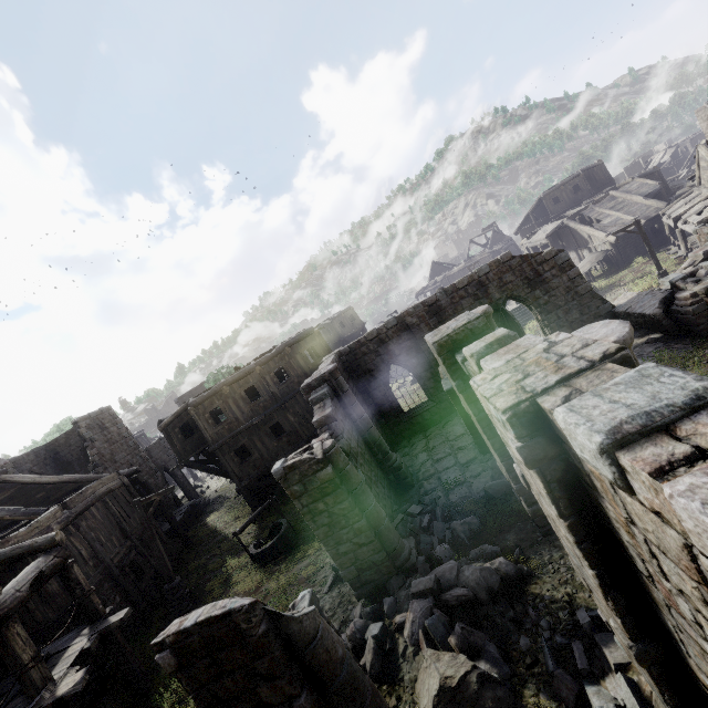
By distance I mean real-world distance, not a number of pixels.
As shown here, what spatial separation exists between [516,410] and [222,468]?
23.9 metres

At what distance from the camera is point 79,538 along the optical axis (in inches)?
542

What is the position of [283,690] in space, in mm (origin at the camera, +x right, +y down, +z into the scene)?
(-852, 4085, 4293)

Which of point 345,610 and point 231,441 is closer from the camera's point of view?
point 345,610

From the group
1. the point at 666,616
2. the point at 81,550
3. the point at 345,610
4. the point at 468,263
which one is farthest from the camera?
the point at 468,263

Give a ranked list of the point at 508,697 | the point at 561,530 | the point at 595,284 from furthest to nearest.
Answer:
the point at 595,284, the point at 508,697, the point at 561,530

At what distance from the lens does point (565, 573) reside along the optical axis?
24.1ft

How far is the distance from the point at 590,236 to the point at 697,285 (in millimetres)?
24116

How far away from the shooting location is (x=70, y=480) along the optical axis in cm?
1777

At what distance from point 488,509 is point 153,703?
10.2 metres

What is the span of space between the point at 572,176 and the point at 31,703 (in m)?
56.9

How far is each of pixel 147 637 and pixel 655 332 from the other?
76.9 ft

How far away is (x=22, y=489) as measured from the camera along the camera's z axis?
17.5m

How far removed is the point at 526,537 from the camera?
9.00 metres

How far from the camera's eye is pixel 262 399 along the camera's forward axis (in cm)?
2189

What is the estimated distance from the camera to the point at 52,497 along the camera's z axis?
58.1ft

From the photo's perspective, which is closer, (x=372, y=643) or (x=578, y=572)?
(x=578, y=572)

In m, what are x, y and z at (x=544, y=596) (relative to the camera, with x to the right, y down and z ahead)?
(3.79, 4.83, 7.04)

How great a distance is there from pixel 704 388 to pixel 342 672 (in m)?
5.34

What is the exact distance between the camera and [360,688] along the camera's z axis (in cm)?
484

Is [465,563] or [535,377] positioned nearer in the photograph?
[535,377]

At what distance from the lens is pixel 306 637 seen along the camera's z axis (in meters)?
4.60

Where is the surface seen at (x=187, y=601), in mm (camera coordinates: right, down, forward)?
(-6555, 9734, 13938)
